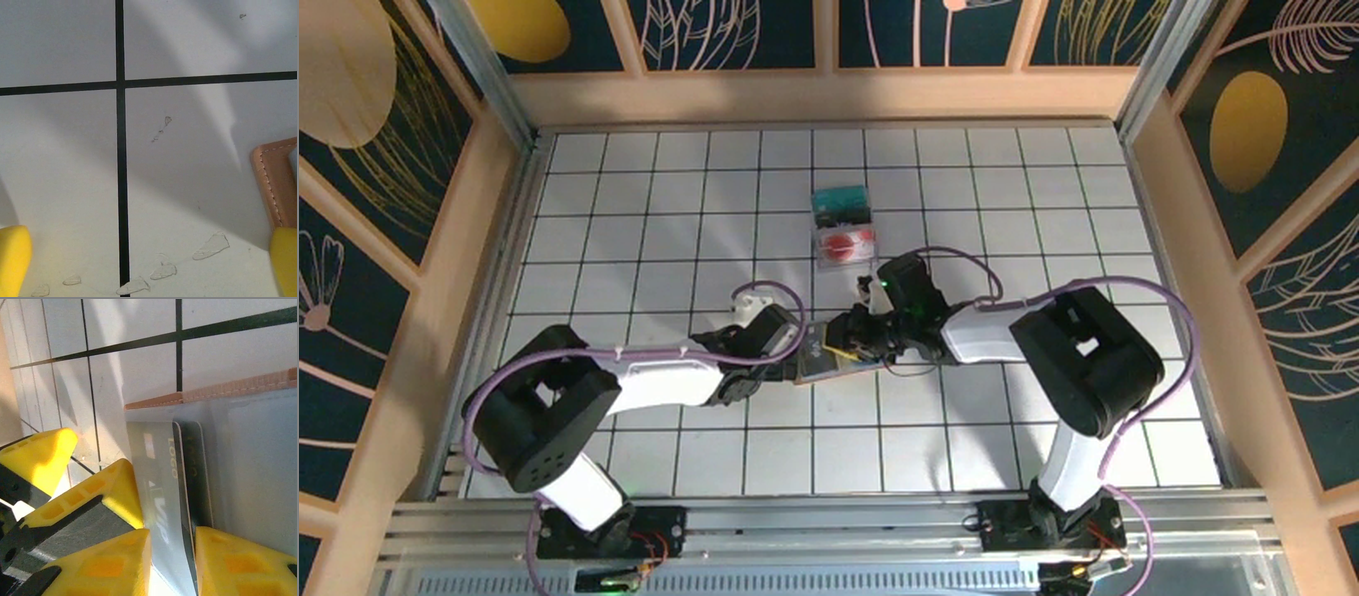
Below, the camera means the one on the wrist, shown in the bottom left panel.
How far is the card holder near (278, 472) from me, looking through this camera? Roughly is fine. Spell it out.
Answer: Seven centimetres.
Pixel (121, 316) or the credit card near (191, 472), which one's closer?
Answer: The credit card near (191, 472).
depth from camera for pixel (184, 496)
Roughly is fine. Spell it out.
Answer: Nine centimetres.
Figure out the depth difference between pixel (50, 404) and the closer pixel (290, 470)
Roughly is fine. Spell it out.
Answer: Twenty-four centimetres.
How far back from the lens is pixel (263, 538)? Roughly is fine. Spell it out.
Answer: Seven centimetres.
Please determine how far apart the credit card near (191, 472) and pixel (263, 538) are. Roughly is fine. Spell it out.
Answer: Three centimetres.
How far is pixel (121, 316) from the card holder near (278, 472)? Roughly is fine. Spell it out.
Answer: Eleven centimetres.
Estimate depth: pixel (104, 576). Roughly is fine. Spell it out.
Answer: Six centimetres.
